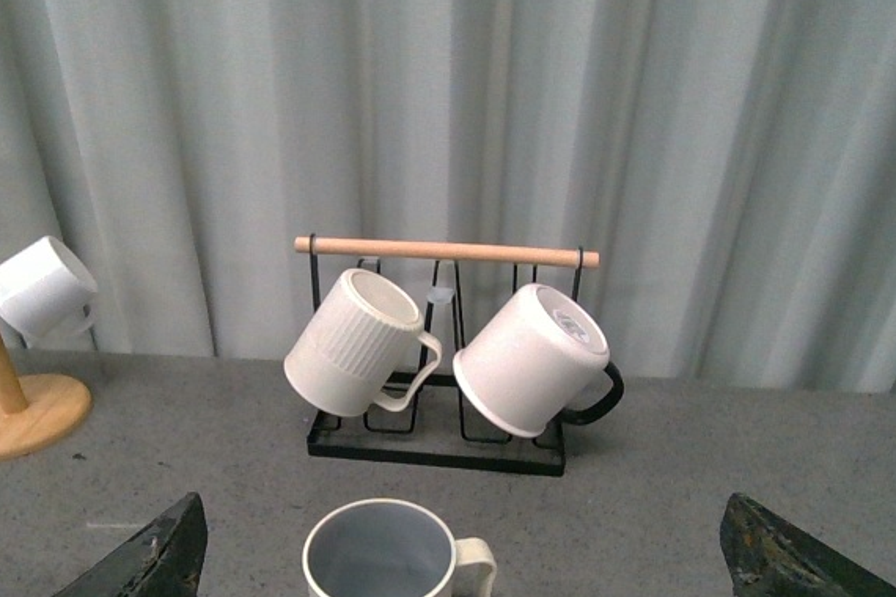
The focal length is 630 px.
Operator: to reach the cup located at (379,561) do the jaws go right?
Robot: No
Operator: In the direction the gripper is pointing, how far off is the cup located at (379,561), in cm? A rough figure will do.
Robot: That'd be 21 cm.
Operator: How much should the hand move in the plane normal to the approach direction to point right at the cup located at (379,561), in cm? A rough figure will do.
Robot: Move 2 cm left and 24 cm down.
